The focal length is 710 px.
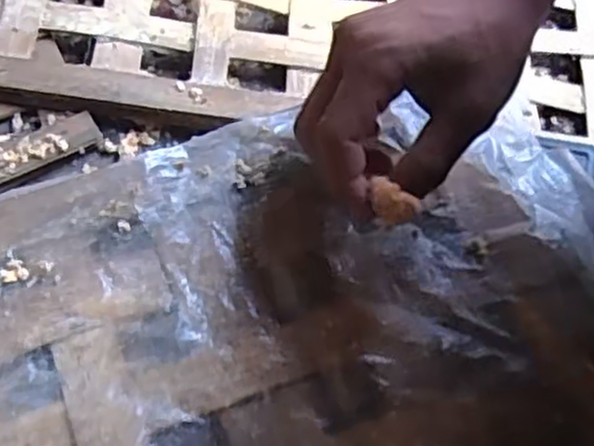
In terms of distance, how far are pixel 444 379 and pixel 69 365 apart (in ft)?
0.599

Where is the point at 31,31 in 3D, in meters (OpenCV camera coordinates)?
(-0.194, -0.140, 0.494)

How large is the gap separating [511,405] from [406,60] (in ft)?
0.547

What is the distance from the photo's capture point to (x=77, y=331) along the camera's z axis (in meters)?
0.349

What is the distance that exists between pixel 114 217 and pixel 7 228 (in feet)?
0.191

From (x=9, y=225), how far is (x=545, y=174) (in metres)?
0.295

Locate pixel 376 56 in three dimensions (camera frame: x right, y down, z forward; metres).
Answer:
(0.033, -0.072, 0.313)

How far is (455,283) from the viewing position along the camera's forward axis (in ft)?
1.237

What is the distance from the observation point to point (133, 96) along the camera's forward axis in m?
0.482

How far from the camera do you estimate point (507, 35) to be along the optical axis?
0.324m

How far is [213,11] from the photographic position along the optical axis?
0.524 metres

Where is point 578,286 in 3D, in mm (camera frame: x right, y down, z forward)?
(139, 31, 377)

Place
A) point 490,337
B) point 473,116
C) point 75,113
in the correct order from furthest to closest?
point 75,113, point 490,337, point 473,116

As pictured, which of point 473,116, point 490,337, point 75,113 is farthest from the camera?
point 75,113

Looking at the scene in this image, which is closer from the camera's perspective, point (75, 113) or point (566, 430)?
point (566, 430)

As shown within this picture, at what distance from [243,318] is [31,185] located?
20.0 centimetres

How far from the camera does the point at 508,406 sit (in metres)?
0.346

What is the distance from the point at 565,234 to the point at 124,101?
0.289 meters

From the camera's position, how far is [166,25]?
0.514m

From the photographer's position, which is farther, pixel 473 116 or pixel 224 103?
pixel 224 103

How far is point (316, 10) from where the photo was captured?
54.6 centimetres

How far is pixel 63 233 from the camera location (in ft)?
1.205

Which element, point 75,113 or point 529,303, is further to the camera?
point 75,113
